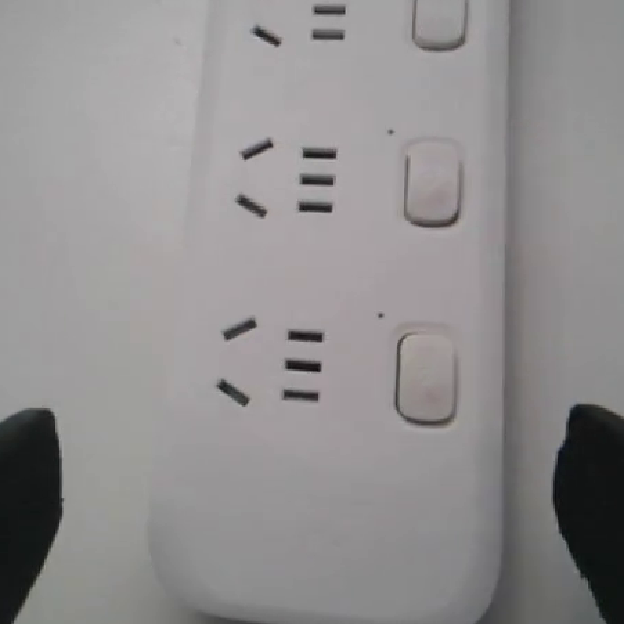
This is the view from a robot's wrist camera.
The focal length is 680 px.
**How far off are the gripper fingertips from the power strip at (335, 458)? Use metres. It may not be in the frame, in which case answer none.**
roughly 0.016 m

